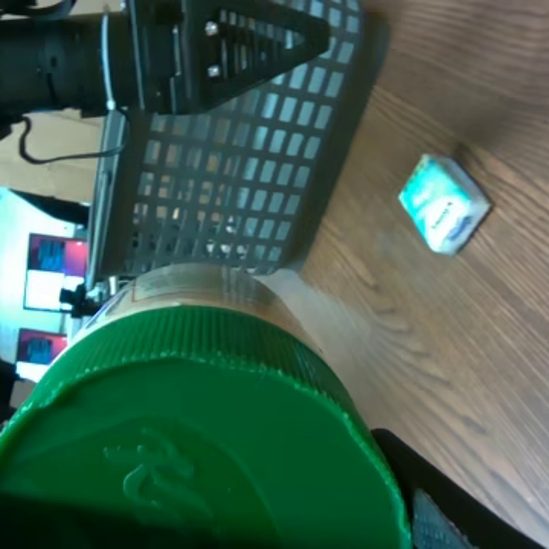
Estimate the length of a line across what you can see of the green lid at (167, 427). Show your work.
True size ≈ 5.2 cm
Opposite edges: (6, 427), (365, 427)
Size in pixels = 365 - 6 = 359 px
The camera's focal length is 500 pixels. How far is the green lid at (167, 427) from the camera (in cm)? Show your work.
Depth = focal length × true size / size in pixels = 500 × 5.2 / 359 = 7.2 cm
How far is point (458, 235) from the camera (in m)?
0.389
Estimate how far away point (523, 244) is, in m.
0.347
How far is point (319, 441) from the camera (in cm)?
7.1
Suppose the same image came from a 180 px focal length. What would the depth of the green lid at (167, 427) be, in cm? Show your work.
Depth = focal length × true size / size in pixels = 180 × 5.2 / 359 = 2.6 cm
